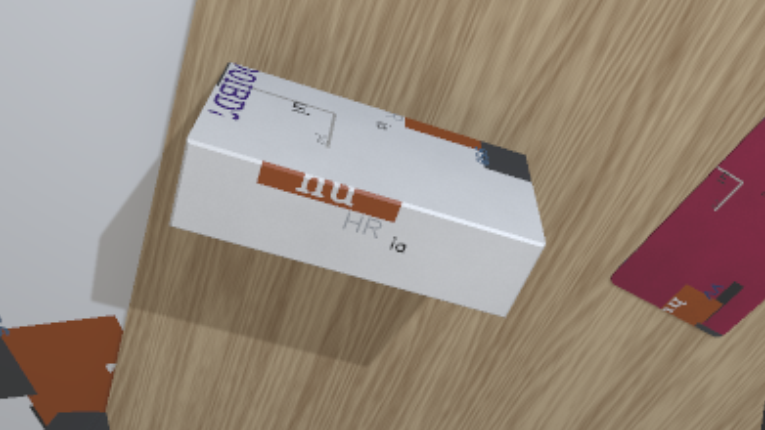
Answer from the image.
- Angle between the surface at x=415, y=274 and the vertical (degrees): 90
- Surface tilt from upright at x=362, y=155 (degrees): 0
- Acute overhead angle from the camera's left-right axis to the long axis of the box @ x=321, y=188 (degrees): 18
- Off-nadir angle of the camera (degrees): 34
